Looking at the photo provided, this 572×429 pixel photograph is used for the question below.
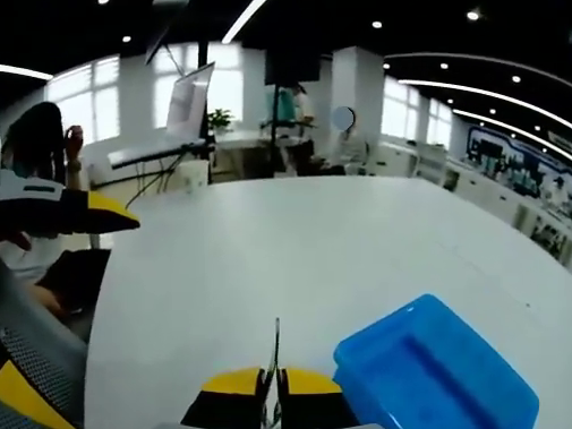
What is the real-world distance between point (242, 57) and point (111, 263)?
4.613 metres

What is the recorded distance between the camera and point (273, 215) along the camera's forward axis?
17.70 inches

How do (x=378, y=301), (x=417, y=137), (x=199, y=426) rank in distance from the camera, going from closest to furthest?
(x=199, y=426) < (x=378, y=301) < (x=417, y=137)

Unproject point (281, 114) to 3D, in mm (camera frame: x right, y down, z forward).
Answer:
(-24, -756, 1702)

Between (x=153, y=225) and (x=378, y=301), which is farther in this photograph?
(x=153, y=225)

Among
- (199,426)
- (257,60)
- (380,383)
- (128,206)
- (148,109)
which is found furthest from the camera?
(257,60)

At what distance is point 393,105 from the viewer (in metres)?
4.629

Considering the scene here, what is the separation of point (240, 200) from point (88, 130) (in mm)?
4401

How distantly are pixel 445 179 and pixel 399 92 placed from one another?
3319 mm

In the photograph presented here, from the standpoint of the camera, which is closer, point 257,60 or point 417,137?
point 257,60

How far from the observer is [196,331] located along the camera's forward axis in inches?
7.59

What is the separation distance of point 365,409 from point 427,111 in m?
6.621

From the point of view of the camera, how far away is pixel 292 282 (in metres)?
0.272

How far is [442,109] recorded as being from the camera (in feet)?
15.535

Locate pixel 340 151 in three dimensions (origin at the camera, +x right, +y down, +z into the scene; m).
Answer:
(0.512, -0.608, 2.180)

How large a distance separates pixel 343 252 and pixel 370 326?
0.191 meters

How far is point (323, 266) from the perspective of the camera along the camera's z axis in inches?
12.02

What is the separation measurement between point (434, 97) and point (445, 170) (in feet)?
12.880

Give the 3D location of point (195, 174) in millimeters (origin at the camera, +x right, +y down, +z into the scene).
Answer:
(-199, -93, 505)

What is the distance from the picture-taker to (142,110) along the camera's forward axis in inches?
131.51

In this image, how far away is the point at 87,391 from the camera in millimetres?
105

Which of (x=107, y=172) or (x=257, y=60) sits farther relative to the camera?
(x=257, y=60)

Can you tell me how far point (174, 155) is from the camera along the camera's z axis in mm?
573
